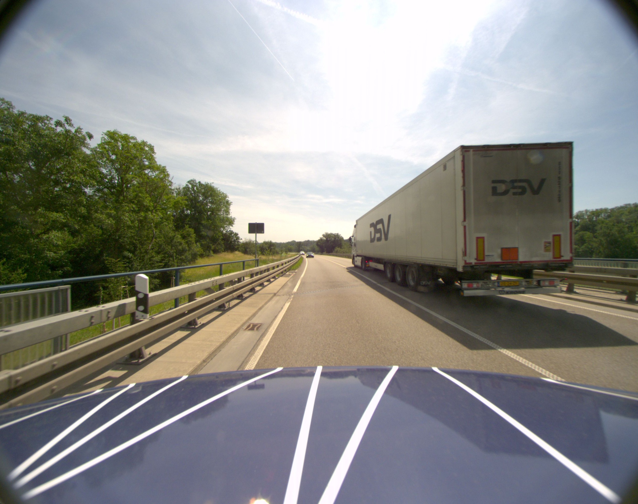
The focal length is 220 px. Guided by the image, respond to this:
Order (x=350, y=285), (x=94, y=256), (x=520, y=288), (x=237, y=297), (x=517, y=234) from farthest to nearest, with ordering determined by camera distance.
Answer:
(x=94, y=256) → (x=350, y=285) → (x=237, y=297) → (x=520, y=288) → (x=517, y=234)

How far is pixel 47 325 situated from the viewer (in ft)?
9.28

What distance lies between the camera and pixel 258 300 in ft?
24.1

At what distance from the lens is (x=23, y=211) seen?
1812cm

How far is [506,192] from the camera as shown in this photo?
3.86m

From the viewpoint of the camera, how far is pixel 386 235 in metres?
10.6

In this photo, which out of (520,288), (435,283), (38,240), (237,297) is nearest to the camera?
(520,288)

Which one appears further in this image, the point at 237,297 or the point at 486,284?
the point at 237,297

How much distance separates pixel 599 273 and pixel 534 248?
4.25 feet

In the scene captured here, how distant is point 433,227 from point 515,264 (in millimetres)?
2770

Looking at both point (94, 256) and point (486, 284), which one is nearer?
point (486, 284)

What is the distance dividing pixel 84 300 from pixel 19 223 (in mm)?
10290

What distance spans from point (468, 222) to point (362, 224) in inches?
451

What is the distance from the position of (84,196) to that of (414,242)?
2874 cm

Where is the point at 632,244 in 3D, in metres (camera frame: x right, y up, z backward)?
(5.17, 0.17, -3.71)

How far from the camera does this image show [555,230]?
370 centimetres

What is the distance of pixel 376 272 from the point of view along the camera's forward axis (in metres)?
14.2

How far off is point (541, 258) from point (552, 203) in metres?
0.91

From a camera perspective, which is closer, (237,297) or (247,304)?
(237,297)

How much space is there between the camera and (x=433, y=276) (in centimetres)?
669

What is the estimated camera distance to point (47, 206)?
1882 cm

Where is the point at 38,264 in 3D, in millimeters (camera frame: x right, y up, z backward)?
(-26910, -990, -21373)

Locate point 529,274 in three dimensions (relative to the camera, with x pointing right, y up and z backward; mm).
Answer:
(3478, -337, -3720)
